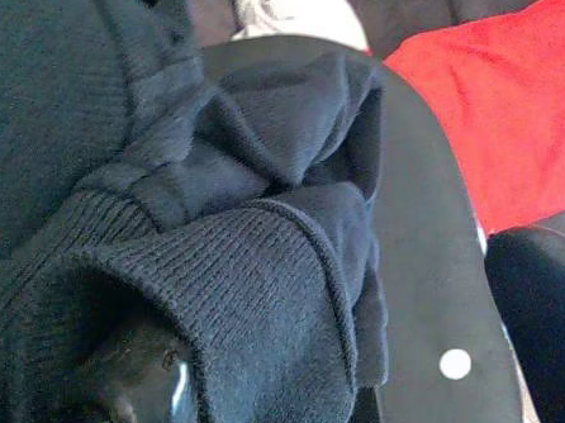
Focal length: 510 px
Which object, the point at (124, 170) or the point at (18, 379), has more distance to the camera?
The point at (124, 170)
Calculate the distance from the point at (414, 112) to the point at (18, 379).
380 millimetres
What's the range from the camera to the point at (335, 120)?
149 millimetres
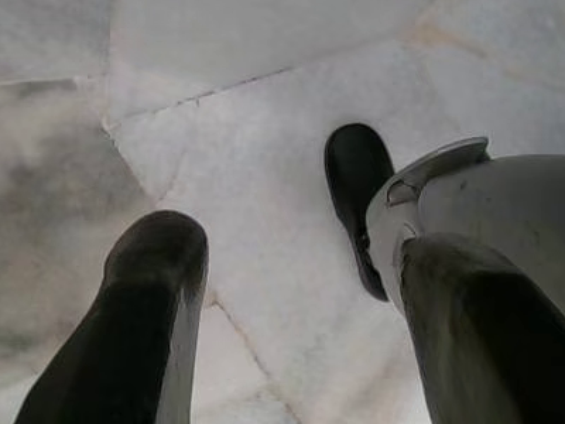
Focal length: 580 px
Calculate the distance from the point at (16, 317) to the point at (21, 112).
233 millimetres
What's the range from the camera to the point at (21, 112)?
617 millimetres
